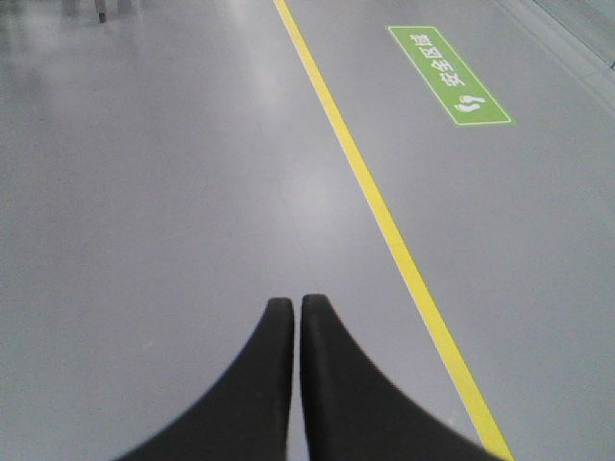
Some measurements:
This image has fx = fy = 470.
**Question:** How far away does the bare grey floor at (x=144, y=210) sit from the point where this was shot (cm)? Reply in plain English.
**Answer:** It's roughly 138 centimetres from the lens.

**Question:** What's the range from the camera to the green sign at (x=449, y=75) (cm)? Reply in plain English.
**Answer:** It's about 219 centimetres away.

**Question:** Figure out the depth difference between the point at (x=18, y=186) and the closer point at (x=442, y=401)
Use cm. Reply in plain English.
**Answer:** Estimated 25 centimetres.

